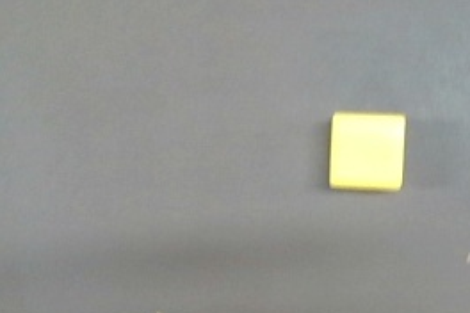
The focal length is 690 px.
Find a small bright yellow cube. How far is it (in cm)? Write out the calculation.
Pixel: (369, 141)
Opposite edges: (365, 188), (368, 112)
Size in the image = √((368 − 365)² + (188 − 112)²) = 76 px
Actual size ≈ 5.4 cm
Distance from the camera = focal length × actual size ÷ size in the image = 690 × 5.4 ÷ 76 = 49.0 cm
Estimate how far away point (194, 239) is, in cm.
53.7
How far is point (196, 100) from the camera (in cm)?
52.1
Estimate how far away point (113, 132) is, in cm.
53.0
